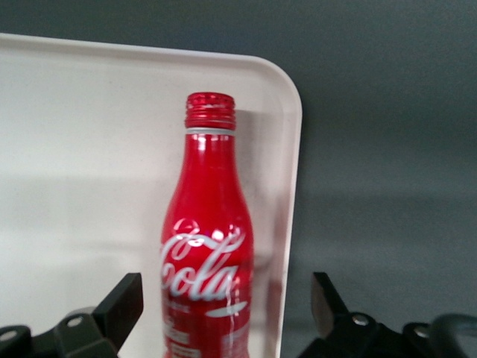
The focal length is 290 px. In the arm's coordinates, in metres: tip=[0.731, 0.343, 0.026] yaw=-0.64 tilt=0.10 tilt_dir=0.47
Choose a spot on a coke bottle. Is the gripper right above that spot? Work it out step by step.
Coke bottle: at (207, 246)
Spot straight below the gripper: (223, 278)
Offset right in the picture ≈ -0.006 m
Offset up in the picture ≈ 0.023 m
Picture right, in the arm's axes = (cos(yaw), sin(yaw)) = (cos(-0.64), sin(-0.64)) = (0.802, -0.597)
Picture up, in the arm's axes = (-sin(yaw), cos(yaw)) = (0.597, 0.802)
Move = offset right × picture right + offset up × picture up = -0.006 × (0.802, -0.597) + 0.023 × (0.597, 0.802) = (0.009, 0.022) m
Goal = tip + move = (0.731, 0.343) + (0.009, 0.022) = (0.740, 0.365) m
Length of the move = √(0.009² + 0.022²) = 0.024 m
Lined up (within 0.02 m)? 0.024 ≥ 0.02, so no
